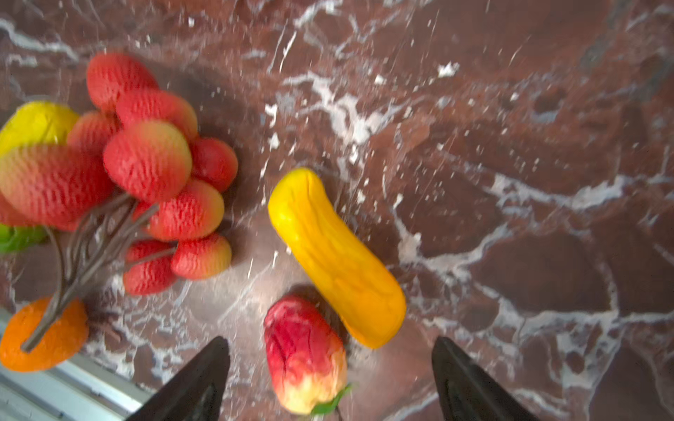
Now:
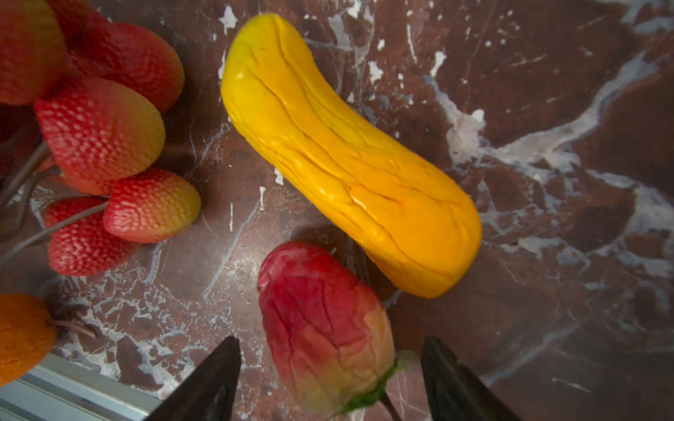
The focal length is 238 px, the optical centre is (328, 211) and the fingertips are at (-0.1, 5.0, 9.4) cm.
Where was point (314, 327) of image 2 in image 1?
[301, 358]
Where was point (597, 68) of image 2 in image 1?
[483, 226]
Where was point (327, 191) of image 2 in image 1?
[321, 277]
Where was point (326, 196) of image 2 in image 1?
[320, 280]
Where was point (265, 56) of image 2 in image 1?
[299, 196]
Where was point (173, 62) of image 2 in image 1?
[234, 164]
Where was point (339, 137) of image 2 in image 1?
[333, 248]
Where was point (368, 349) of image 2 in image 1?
[330, 377]
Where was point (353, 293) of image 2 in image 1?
[327, 340]
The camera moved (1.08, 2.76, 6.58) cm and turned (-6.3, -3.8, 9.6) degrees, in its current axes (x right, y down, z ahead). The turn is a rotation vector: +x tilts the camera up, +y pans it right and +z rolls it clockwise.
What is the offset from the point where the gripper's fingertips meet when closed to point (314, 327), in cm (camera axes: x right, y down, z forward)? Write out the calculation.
Same point in image 1: (301, 358)
Lens distortion: small, but non-square pixels can throw off triangulation
Depth by eye ≈ 8.5 cm
Right of the camera ≈ -0.5 cm
Down from the camera ≈ 3.9 cm
Offset = (right, down, depth) - fingertips = (-0.5, 3.9, 8.5) - (-0.1, 5.0, 9.4) = (-0.4, -1.1, -0.9) cm
Would the fingertips close on that exact spot? maybe
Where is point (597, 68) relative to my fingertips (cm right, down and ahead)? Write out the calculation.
Same point in image 1: (483, 226)
Lens distortion: small, but non-square pixels can throw off triangulation
Depth by eye ≈ 9.9 cm
Right of the camera ≈ 11.2 cm
Down from the camera ≈ -5.6 cm
Offset = (right, down, depth) - fingertips = (11.2, -5.6, 9.9) - (-0.1, 5.0, 9.4) = (11.3, -10.6, 0.5) cm
Would the fingertips close on that exact spot? no
